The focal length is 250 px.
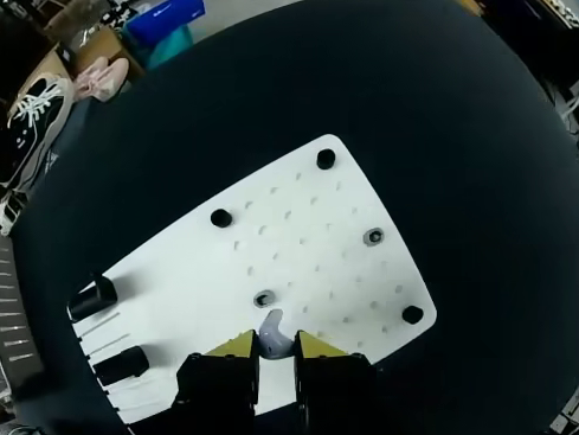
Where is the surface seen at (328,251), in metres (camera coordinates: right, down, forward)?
(0.025, 0.022, 0.160)

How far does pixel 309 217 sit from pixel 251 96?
0.381 feet

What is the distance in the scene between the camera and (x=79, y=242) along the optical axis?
185mm

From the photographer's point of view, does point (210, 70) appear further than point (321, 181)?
Yes

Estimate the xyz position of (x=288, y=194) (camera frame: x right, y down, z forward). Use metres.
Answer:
(-0.001, -0.015, 0.168)

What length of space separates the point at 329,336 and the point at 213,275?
8.9 cm

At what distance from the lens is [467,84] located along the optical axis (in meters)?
0.19

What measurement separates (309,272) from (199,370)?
9.3 centimetres

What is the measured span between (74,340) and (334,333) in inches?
10.47

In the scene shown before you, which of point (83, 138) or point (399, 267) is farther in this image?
point (83, 138)

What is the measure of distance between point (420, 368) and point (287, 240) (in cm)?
14.2

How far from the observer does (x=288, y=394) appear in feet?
0.47

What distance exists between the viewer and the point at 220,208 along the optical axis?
0.556 ft

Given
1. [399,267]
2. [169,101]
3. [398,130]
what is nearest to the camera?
[399,267]

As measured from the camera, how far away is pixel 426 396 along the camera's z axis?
13.9cm

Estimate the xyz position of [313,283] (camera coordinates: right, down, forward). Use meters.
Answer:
(0.016, 0.043, 0.157)

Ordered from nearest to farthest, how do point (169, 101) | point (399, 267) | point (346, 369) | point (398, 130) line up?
1. point (346, 369)
2. point (399, 267)
3. point (398, 130)
4. point (169, 101)

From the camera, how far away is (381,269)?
0.15 metres

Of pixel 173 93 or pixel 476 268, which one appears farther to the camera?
pixel 173 93

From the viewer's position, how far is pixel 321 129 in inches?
7.19

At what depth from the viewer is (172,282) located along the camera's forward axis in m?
0.16

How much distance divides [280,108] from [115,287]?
0.20 meters

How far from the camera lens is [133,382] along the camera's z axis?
0.493 feet
